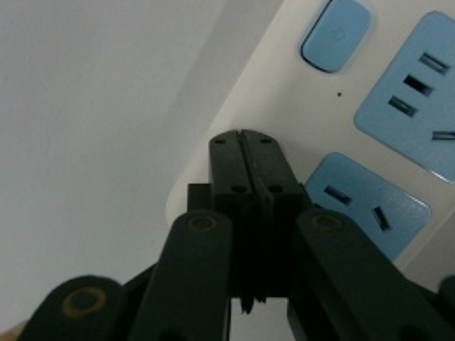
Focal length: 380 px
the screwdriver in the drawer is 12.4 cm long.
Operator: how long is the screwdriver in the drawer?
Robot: the screwdriver in the drawer is 12.4 cm long.
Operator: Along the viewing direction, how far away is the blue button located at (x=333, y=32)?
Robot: roughly 0.096 m
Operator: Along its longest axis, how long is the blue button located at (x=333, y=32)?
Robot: roughly 0.018 m
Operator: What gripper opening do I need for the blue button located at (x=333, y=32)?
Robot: roughly 0.012 m
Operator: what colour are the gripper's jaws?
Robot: black
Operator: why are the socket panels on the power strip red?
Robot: they're not red, the socket panels are blue.
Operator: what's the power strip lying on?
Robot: it's lying on a plain, pale surface.
